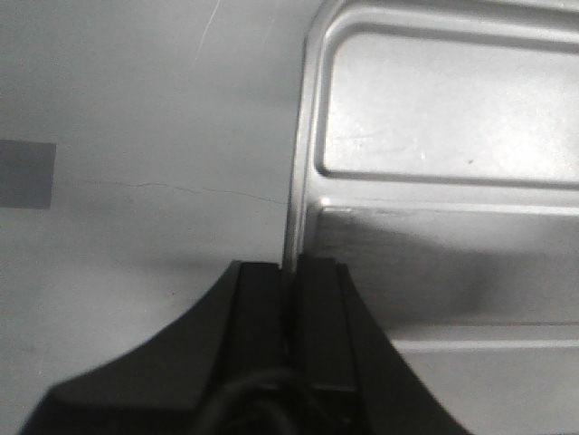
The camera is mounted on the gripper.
Comparing the surface at (313, 342) and the tray at (452, 119), the more distant object is the tray at (452, 119).
Relative to the camera, the surface at (433, 378) sits at a depth of 15.1 cm.
In this image, the depth of the surface at (440, 152) is roughly 13.5 cm.
In camera coordinates, the surface at (494, 262) has a depth of 14.5 cm.
The range from the camera to the surface at (422, 37) is 12.9 cm.
The distance between the camera and the surface at (536, 132) comes out to 13.8 cm.
In this image, the depth of the surface at (306, 224) is roughly 12.7 cm.
